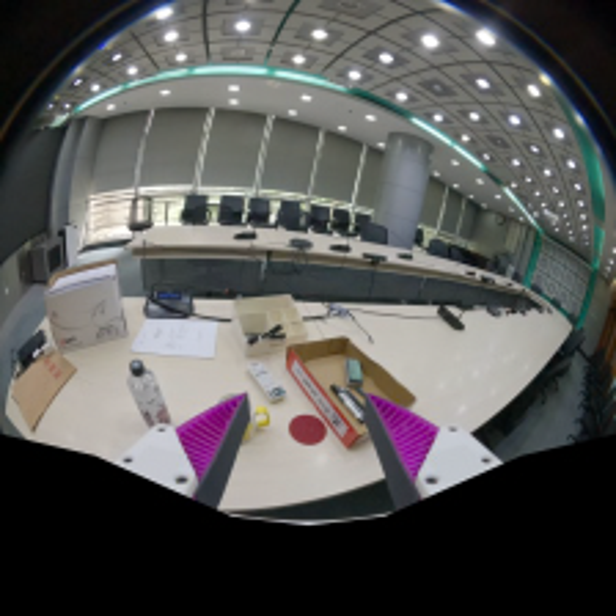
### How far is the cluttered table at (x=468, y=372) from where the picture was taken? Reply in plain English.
Looks like 0.82 m.

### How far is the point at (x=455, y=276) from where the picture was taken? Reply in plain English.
Estimated at 2.73 m.

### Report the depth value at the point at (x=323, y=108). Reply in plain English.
3.26 m from the camera.

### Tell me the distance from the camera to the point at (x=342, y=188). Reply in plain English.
Roughly 5.61 m.

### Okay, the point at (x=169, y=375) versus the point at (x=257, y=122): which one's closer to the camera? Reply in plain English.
The point at (x=169, y=375), by the look of it.

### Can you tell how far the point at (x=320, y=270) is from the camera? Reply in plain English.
Roughly 2.45 m.

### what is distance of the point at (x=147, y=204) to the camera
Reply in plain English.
The point at (x=147, y=204) sits about 3.82 m away.

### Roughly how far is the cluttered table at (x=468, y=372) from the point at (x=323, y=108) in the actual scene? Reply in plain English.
It's about 4.63 m.

